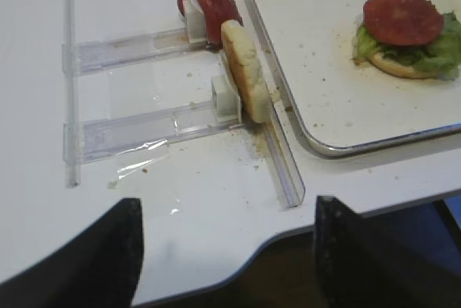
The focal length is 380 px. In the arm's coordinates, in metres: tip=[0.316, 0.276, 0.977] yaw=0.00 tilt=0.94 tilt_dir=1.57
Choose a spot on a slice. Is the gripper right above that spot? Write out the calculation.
Slice: pixel (239, 48)
Spot straight below the gripper: (227, 306)
Offset right in the picture ≈ 0.010 m
Offset up in the picture ≈ 0.156 m
Picture right, in the arm's axes = (cos(yaw), sin(yaw)) = (cos(0.00), sin(0.00)) = (1.000, 0.000)
Picture up, in the arm's axes = (-sin(yaw), cos(yaw)) = (0.000, 1.000)
Move = offset right · picture right + offset up · picture up = 0.010 · (1.000, 0.000) + 0.156 · (0.000, 1.000) = (0.010, 0.156) m
Goal = tip + move = (0.316, 0.276) + (0.010, 0.156) = (0.326, 0.432) m
Distance to move = √(0.010² + 0.156²) = 0.156 m
Lined up (within 0.02 m)? 0.156 ≥ 0.02, so no
